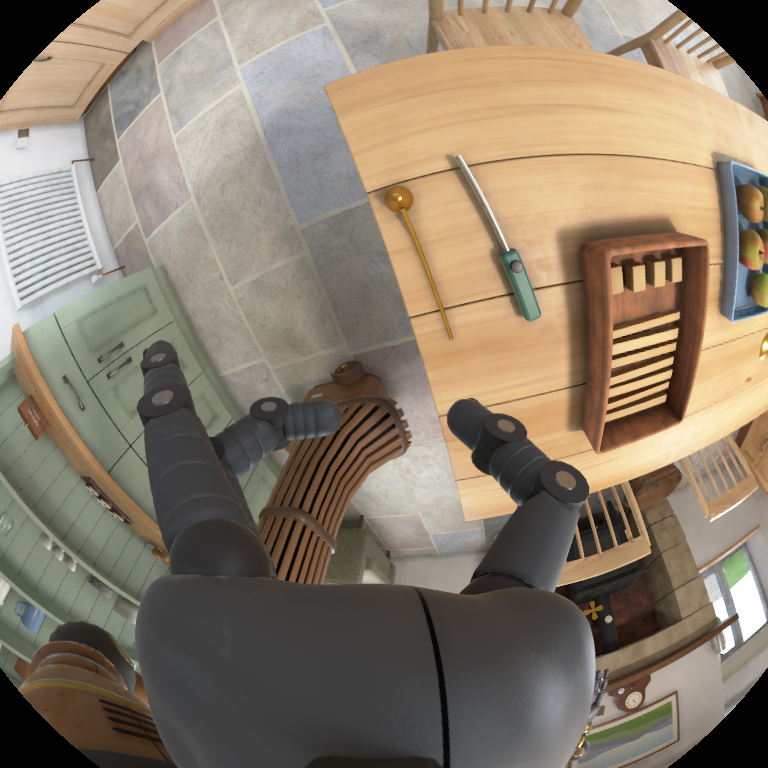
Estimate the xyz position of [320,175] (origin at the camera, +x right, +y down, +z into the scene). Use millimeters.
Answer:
(-242, -795, 879)

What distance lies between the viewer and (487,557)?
64mm

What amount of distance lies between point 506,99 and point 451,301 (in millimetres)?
292

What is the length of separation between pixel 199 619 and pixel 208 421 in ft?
5.037

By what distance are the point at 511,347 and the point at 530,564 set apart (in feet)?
1.237

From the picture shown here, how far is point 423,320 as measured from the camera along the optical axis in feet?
1.258

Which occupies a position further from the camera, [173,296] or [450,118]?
[173,296]

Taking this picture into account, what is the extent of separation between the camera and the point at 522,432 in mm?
106

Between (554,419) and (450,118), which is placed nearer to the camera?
(450,118)

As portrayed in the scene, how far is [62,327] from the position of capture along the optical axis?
557mm

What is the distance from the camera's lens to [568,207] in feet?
0.878

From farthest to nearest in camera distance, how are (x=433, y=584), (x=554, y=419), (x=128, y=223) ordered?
(x=433, y=584) → (x=128, y=223) → (x=554, y=419)

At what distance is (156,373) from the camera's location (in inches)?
2.95

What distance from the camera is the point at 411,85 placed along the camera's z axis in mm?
211

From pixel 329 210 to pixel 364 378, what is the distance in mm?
709

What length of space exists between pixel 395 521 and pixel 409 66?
2.313m

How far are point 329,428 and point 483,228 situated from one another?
320mm

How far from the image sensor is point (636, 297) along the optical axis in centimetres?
30.0

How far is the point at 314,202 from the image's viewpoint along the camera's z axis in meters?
0.941

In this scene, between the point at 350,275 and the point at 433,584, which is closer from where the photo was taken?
the point at 350,275

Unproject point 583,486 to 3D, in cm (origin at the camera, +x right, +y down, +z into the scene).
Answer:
(6.9, 3.5, 7.8)

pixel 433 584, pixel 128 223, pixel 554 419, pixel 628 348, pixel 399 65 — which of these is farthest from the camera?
pixel 433 584

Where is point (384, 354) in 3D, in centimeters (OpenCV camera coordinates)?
(0.2, -13.1, 127.1)
